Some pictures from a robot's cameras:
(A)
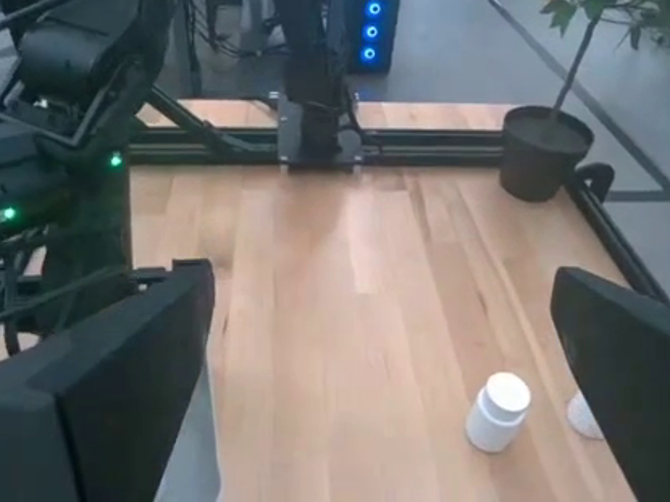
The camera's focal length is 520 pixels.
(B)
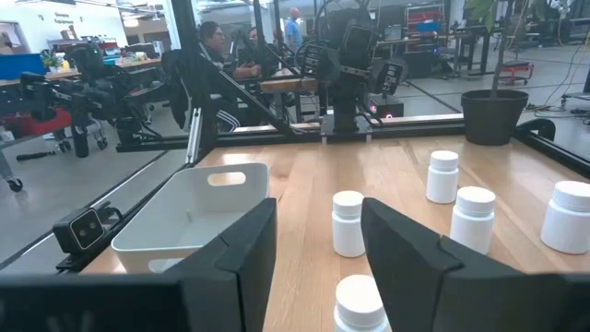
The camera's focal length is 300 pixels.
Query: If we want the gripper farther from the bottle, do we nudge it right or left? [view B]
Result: left
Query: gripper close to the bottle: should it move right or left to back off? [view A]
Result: left
